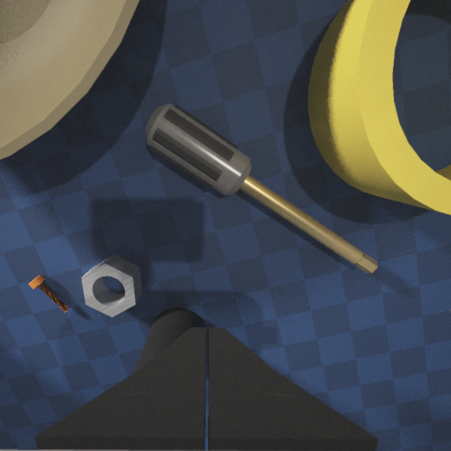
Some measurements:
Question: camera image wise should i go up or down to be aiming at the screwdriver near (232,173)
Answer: up

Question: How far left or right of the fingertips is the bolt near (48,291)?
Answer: left 8.6 cm

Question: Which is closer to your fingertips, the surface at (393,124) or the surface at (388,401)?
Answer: the surface at (393,124)

